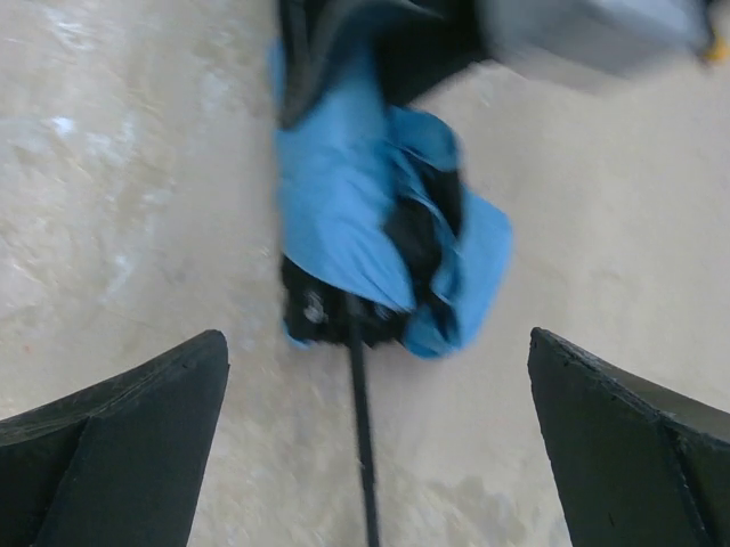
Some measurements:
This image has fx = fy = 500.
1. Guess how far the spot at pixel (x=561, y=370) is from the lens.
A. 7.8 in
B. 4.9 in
B.
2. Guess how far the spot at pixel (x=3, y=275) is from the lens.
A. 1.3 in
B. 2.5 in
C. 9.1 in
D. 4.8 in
C.
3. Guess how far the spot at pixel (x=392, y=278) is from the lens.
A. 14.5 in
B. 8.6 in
B.
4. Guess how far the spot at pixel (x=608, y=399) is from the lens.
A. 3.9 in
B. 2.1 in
A.
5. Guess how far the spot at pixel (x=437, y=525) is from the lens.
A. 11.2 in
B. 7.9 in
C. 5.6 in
A.
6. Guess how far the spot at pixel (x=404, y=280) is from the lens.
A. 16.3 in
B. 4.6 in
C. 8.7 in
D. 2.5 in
C.
